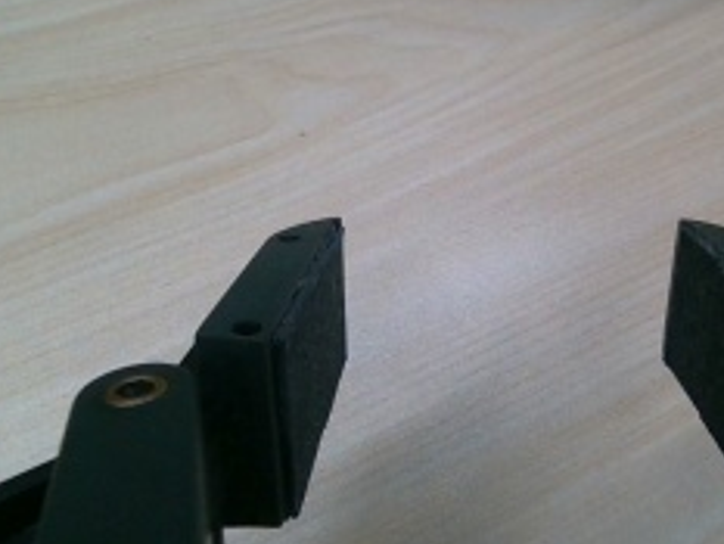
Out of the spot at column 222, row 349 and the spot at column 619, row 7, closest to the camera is the spot at column 222, row 349.
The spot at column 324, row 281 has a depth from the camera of 0.096 meters.
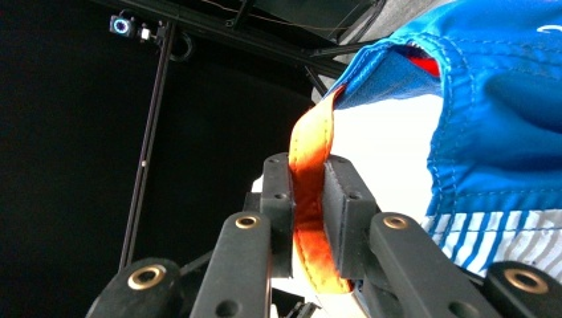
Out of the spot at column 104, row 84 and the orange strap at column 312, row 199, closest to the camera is the orange strap at column 312, row 199.
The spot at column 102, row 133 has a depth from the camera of 1.154 meters.
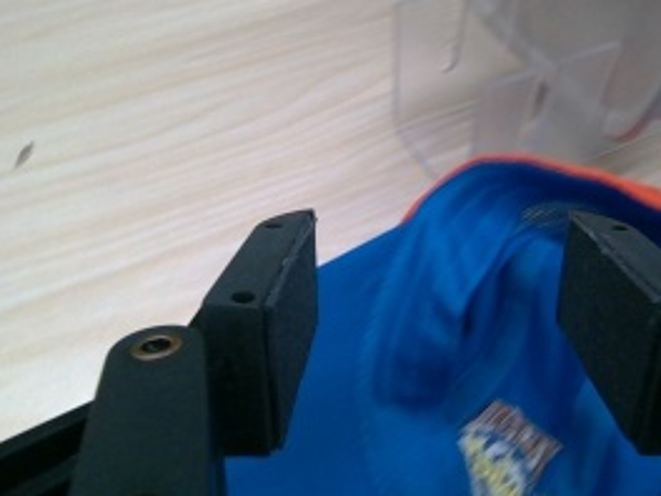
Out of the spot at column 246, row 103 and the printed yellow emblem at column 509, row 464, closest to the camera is the printed yellow emblem at column 509, row 464.
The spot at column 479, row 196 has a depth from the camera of 0.190 meters.
